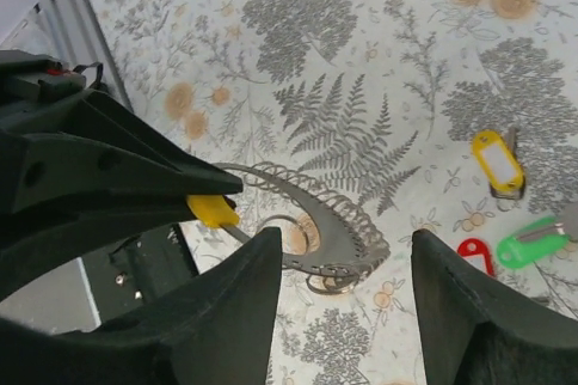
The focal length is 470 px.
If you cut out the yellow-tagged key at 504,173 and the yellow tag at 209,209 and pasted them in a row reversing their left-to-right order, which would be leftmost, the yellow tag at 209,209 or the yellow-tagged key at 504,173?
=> The yellow-tagged key
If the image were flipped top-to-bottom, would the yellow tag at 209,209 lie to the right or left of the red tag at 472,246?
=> Left
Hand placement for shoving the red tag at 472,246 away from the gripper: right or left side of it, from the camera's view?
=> Left
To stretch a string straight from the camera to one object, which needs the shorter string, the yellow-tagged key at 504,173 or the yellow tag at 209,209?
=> The yellow tag
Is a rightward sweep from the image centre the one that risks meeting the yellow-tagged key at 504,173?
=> Yes
